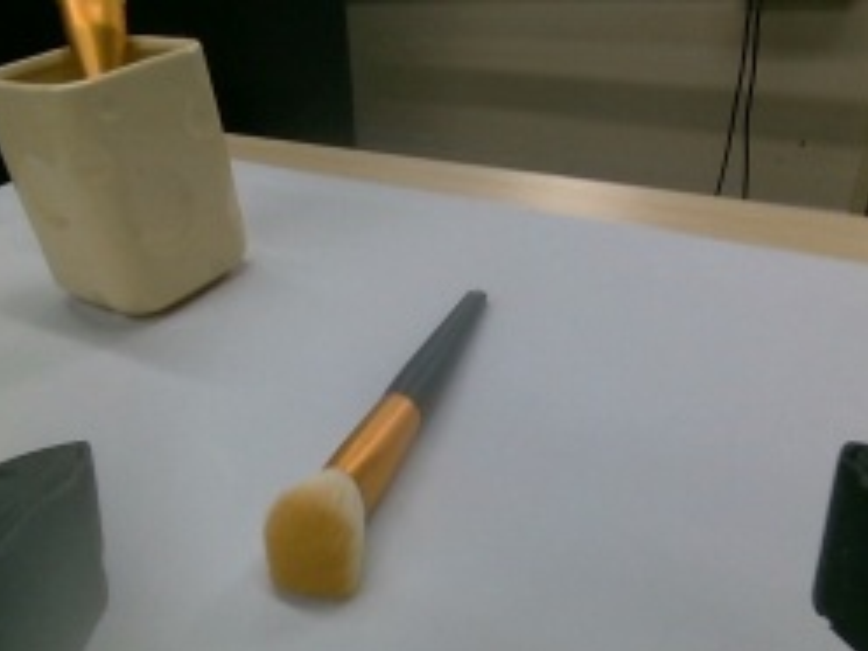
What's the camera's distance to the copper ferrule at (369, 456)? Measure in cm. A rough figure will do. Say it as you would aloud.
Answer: twenty-four centimetres
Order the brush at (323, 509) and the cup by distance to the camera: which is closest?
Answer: the brush
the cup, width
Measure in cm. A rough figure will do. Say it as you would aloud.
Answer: ten centimetres
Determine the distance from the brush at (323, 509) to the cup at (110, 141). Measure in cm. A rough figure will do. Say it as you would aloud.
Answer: twenty centimetres
